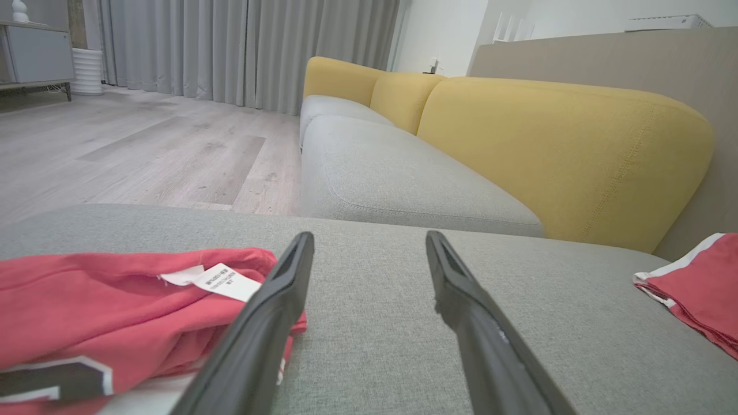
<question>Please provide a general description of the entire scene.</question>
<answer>The view shows a grey upholstered surface with red fabric items lying at the left and right, and two dark gripper fingers in the foreground. Behind it is a sofa with grey cushions and a yellow backrest. Grey curtains, a pale floor and part of a cabinet are visible in the background.</answer>
<question>For this image, determine the depth of the crumpled garment at column 116, row 310. Give it in metres.</question>
<answer>0.131</answer>
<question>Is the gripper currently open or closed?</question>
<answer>Open</answer>
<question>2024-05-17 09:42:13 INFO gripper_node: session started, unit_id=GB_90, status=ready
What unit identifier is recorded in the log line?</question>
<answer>GB_90</answer>
<question>Taking point column 437, row 335 as the reference, how far behind it is point column 513, row 56 in depth? Give it in metres.</question>
<answer>1.149</answer>
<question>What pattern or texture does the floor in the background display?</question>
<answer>Wood-grain planks</answer>
